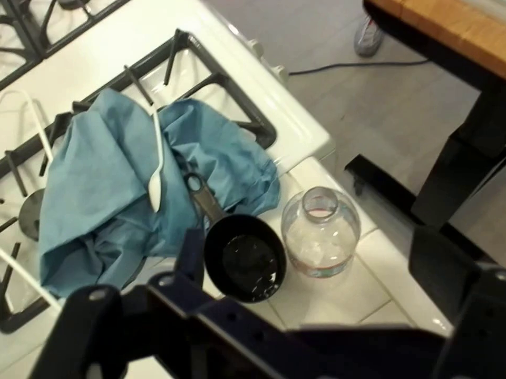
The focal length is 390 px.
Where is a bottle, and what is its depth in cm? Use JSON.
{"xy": [320, 216], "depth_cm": 27.3}
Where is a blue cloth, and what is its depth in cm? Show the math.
Location: (104, 230)
Edge pixels: (40, 226), (235, 124)
Size in pixels = √((235 - 40)² + (226 - 124)²) = 220 px
True size ≈ 26.6 cm
Distance = focal length × true size / size in pixels = 390 × 26.6 / 220 = 47.2 cm
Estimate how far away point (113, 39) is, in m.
0.669
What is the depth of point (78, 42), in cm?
68.7
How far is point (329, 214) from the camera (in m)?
0.271
